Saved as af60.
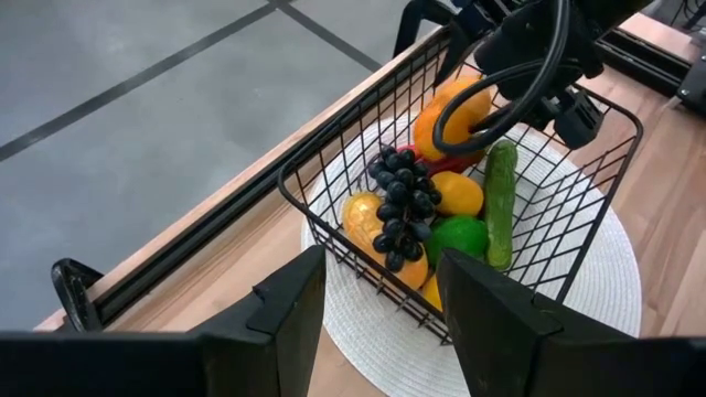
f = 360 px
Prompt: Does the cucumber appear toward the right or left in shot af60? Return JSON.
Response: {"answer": "right"}

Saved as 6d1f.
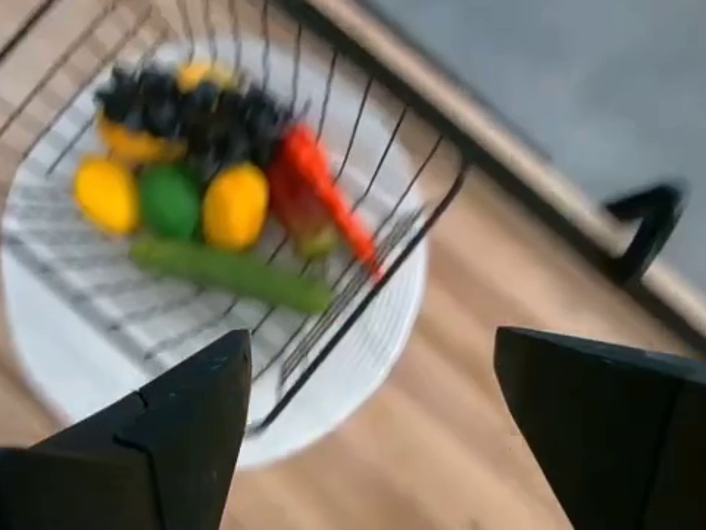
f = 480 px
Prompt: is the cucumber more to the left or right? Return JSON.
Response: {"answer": "left"}

